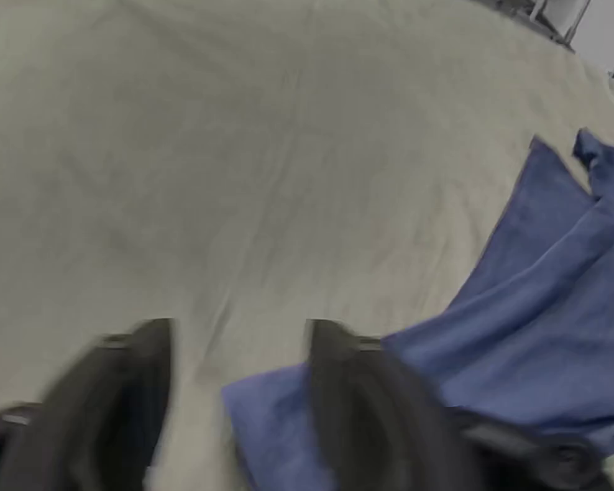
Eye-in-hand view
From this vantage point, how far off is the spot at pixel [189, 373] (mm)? 173 mm.
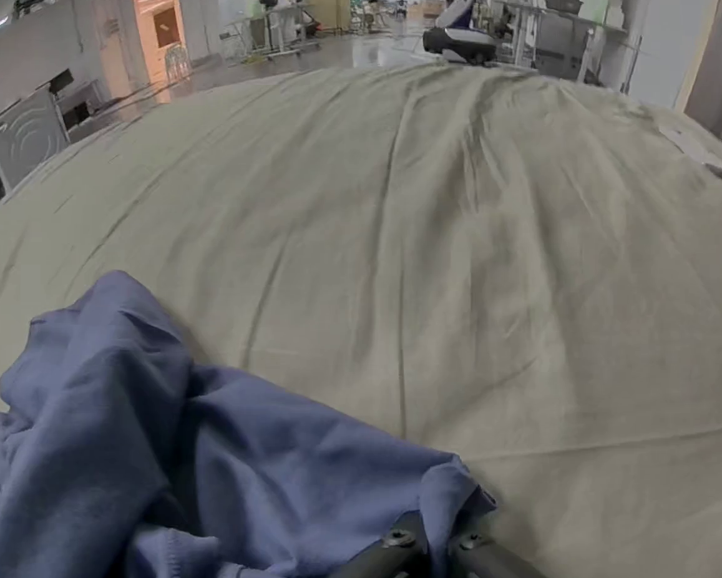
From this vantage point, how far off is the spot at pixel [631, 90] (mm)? 2089 mm.
